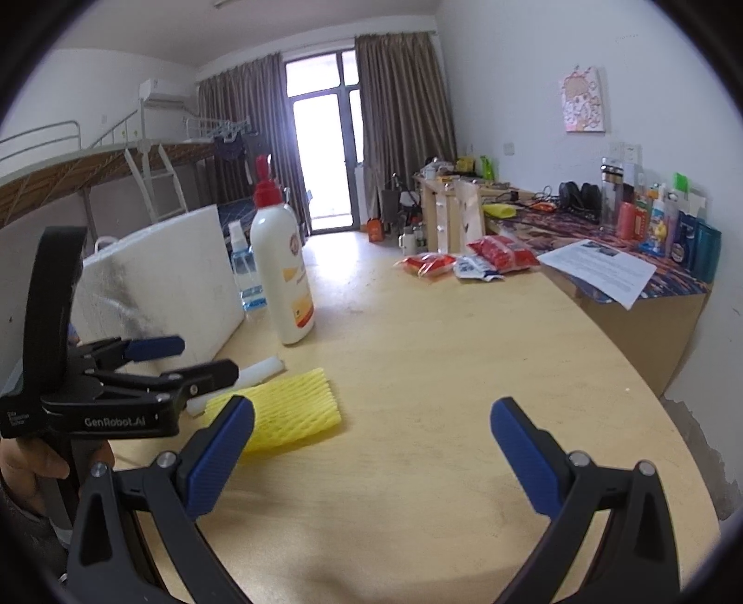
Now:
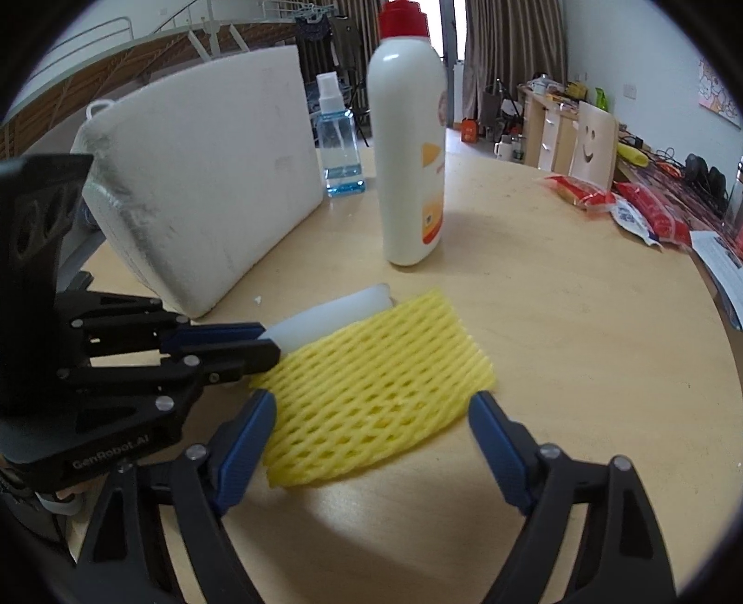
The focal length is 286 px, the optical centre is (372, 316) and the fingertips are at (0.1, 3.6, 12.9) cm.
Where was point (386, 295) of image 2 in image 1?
[278, 361]
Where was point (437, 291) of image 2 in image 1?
[308, 352]
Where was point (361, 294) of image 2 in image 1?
[263, 362]
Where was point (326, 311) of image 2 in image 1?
[245, 373]
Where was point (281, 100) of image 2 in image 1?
[211, 254]
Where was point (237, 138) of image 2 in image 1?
[187, 276]
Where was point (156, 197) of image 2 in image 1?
[152, 311]
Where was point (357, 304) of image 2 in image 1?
[261, 367]
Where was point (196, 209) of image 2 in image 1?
[172, 321]
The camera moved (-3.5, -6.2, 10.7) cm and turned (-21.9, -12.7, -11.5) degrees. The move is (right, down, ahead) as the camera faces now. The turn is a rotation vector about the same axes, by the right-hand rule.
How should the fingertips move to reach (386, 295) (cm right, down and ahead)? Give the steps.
In image 1: (278, 361)
Lens distortion: small
Without the rotation = (278, 361) rotated by (21.9, 12.7, 11.5) degrees = (348, 238)
Disparity in y = 238 − 295 = -57 px
Pixels from centre = 238 − 316 = -78 px
Depth = (focal length × move down − pixels from centre × move ahead) ÷ disparity = (286 × (-6.2) − (-78) × 10.7) ÷ (-57) = (-1773.2 − (-834.6)) ÷ (-57) = -938.6 ÷ (-57) = 16.5 cm
Right of the camera = (x − centre x) × depth ÷ focal length = (386 − 372) × 16.5 ÷ 286 = 0.8 cm
Down from the camera = (y − centre y) × depth ÷ focal length = (295 − 316) × 16.5 ÷ 286 = -1.2 cm
Offset = (right, down, depth) − fingertips = (0.8, -1.2, 16.5) − (0.1, 3.6, 12.9) = (0.7, -4.8, 3.6) cm
Would closing now pinch that exact spot? no
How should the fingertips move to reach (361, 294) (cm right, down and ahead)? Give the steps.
In image 1: (263, 362)
Lens distortion: small
Without the rotation = (263, 362) rotated by (21.9, 12.7, 11.5) degrees = (334, 236)
Disparity in y = 236 − 294 = -58 px
Pixels from centre = 236 − 316 = -80 px
Depth = (focal length × move down − pixels from centre × move ahead) ÷ disparity = (286 × (-6.2) − (-80) × 10.7) ÷ (-58) = (-1773.2 − (-856)) ÷ (-58) = -917.2 ÷ (-58) = 15.8 cm
Right of the camera = (x − centre x) × depth ÷ focal length = (361 − 372) × 15.8 ÷ 286 = -0.6 cm
Down from the camera = (y − centre y) × depth ÷ focal length = (294 − 316) × 15.8 ÷ 286 = -1.2 cm
Offset = (right, down, depth) − fingertips = (-0.6, -1.2, 15.8) − (0.1, 3.6, 12.9) = (-0.7, -4.8, 2.9) cm
Would closing now pinch that exact spot? no
